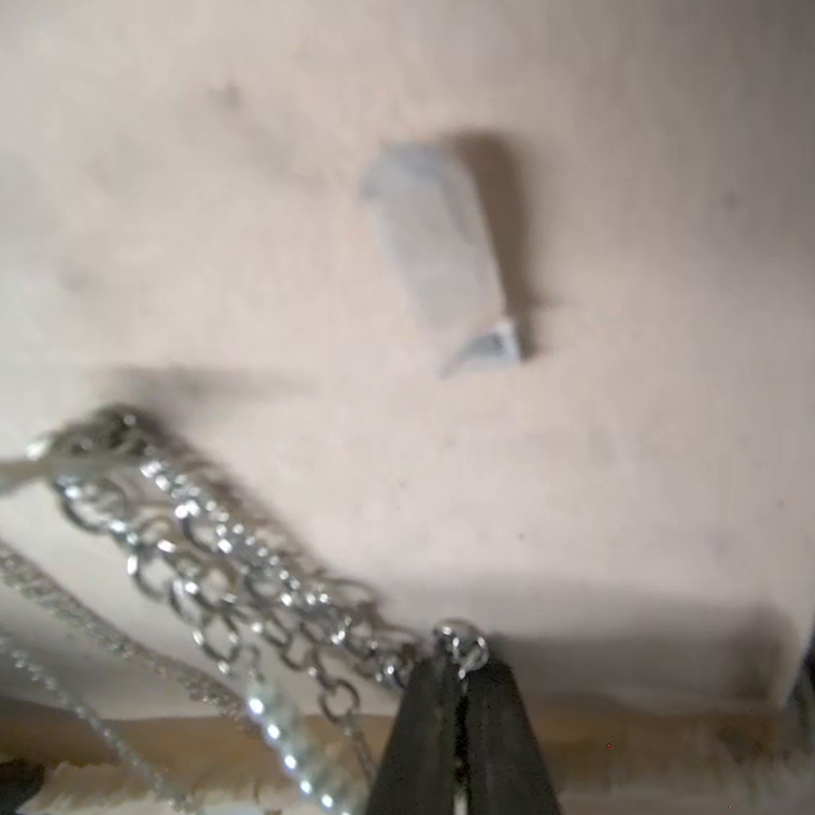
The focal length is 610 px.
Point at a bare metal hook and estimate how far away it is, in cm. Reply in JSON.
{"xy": [444, 254], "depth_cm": 5.1}
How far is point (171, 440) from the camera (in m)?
0.068
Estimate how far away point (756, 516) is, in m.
0.066
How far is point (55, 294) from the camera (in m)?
0.057
